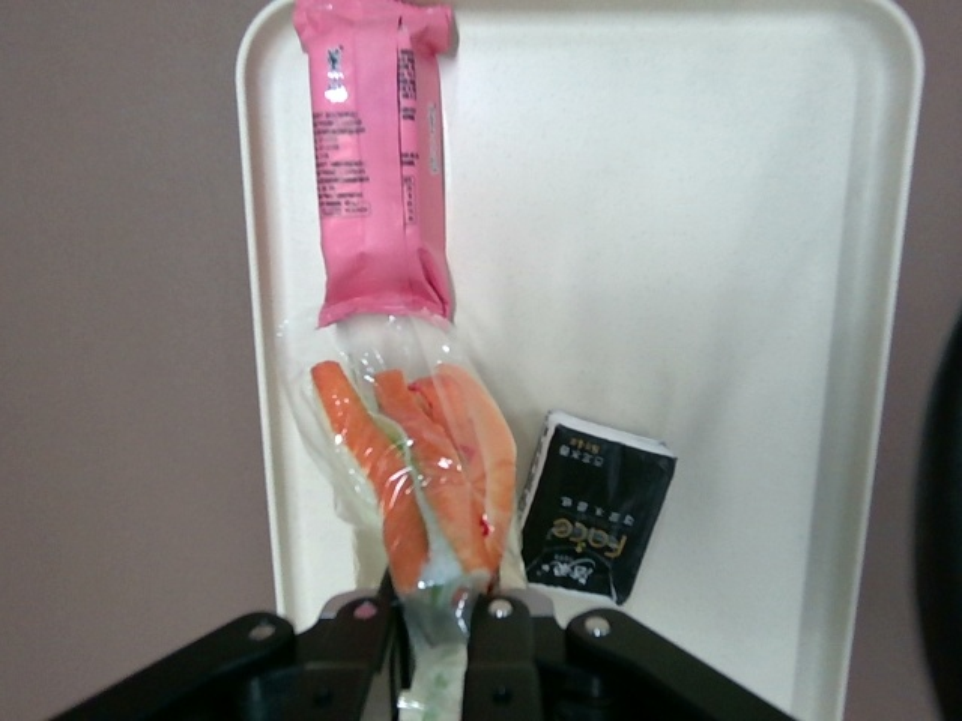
Measured across, the small black carton comes to 5.4 cm.
From the small black carton seen at x=595, y=508 to the tray seen at x=707, y=226 it is 12.6 cm.
distance from the sandwich seen at x=417, y=466 to the pink snack bar packet seen at x=372, y=158 is roughly 12.0 cm
